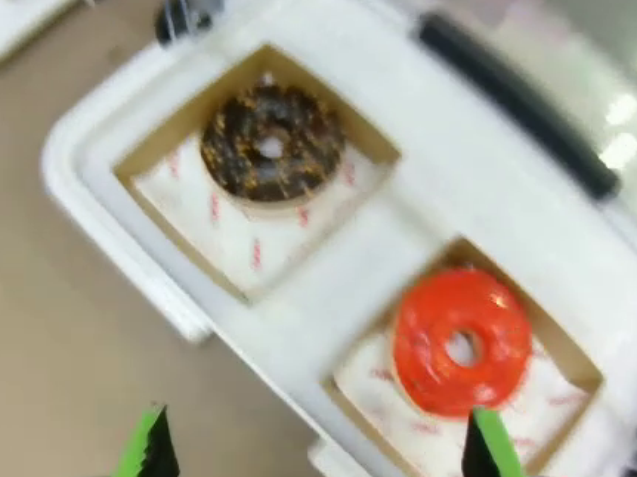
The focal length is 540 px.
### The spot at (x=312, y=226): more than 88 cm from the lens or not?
No.

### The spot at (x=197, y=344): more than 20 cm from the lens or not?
Yes.

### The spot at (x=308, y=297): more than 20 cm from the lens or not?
Yes.

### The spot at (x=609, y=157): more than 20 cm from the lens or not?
No.

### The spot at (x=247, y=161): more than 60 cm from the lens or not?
No.

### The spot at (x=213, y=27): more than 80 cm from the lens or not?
No.

